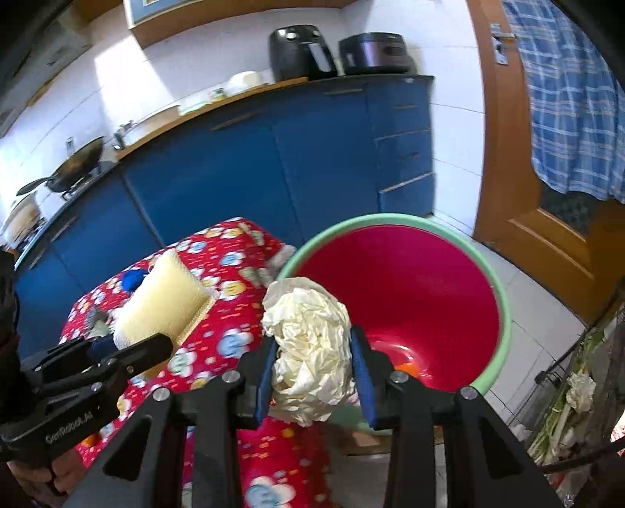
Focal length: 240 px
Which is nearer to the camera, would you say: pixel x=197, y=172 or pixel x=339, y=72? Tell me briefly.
Going with pixel x=197, y=172.
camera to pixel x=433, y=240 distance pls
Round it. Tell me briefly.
Close to 27 centimeters.
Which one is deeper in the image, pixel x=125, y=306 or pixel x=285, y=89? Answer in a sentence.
That would be pixel x=285, y=89.
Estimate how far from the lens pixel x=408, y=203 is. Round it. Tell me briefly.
Roughly 108 centimeters from the viewpoint.
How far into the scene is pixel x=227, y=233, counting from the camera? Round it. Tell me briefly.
Roughly 43 centimeters from the viewpoint.
